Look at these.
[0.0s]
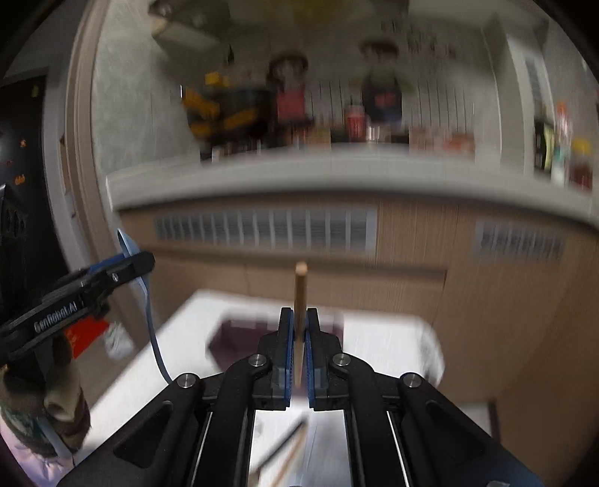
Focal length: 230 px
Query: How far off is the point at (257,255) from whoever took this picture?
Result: About 499 millimeters
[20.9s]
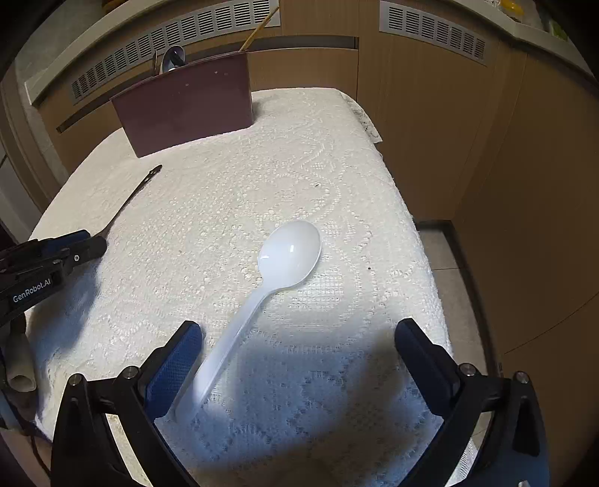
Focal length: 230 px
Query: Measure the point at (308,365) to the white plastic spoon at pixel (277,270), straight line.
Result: About 57 millimeters
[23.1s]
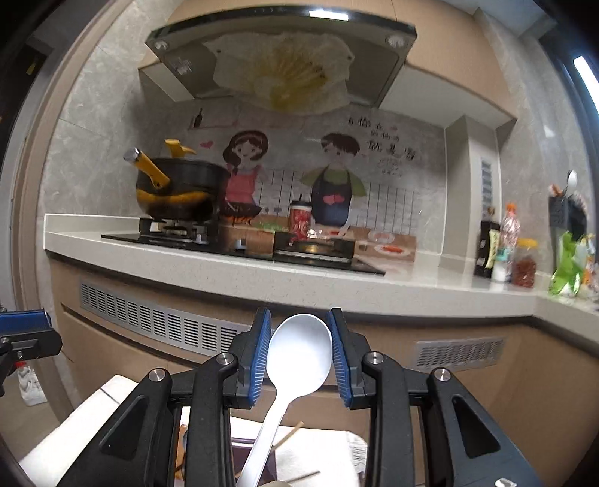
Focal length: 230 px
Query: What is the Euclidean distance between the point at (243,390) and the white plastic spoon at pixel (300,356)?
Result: About 66 millimeters
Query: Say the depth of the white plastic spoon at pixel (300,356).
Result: About 130 millimeters
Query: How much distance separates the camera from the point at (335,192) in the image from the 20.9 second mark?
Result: About 176 millimeters
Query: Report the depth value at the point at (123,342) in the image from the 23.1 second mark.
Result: About 401 millimeters
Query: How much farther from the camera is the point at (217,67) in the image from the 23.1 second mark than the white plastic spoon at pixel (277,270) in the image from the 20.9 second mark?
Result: 509 millimeters
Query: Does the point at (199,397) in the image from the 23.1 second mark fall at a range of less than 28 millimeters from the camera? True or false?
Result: False
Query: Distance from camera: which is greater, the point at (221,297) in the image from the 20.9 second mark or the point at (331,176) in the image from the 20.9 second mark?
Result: The point at (331,176) in the image from the 20.9 second mark
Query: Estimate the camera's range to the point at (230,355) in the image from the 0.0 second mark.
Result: About 303 millimeters
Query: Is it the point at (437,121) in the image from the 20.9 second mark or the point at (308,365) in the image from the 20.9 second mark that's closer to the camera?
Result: The point at (308,365) in the image from the 20.9 second mark
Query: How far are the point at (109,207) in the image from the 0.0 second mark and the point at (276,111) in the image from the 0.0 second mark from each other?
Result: About 653 millimeters
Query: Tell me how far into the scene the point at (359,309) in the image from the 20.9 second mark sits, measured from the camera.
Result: About 119 millimeters
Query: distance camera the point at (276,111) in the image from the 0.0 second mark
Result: About 660 millimeters
